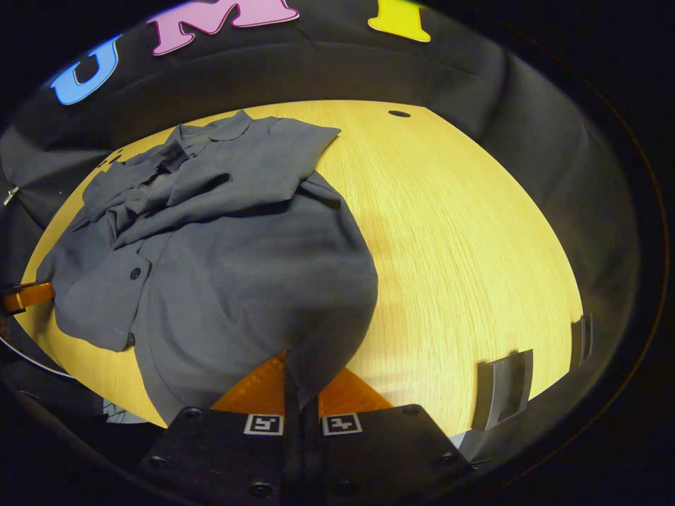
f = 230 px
depth of the spot at pixel (266, 196) - 194mm.
depth of the spot at pixel (199, 232) - 190mm.
depth of the shirt at (223, 267) - 165mm.
depth of the spot at pixel (411, 197) - 245mm.
depth of the spot at pixel (207, 332) - 131mm.
depth of the spot at pixel (435, 114) - 472mm.
further back: the spot at pixel (384, 247) or the spot at pixel (292, 131) - The spot at pixel (292, 131).
